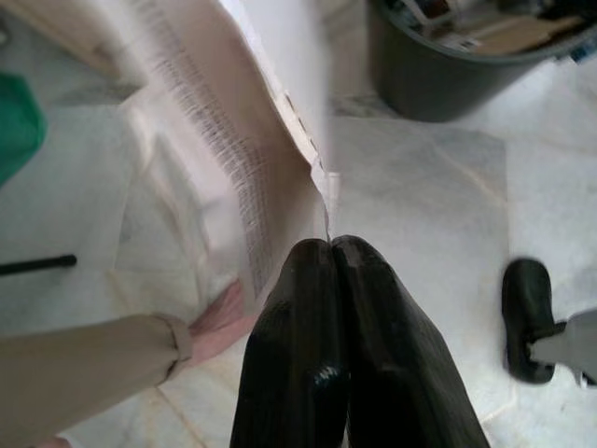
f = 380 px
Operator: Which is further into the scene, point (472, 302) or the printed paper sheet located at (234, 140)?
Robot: The farther one is point (472, 302).
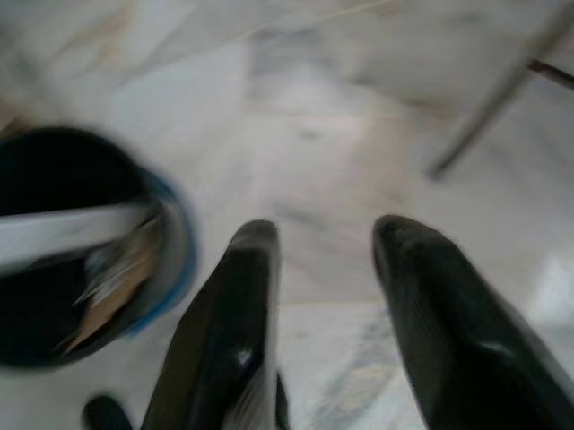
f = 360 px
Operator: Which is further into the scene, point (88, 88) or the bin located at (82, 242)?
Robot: The farther one is point (88, 88).
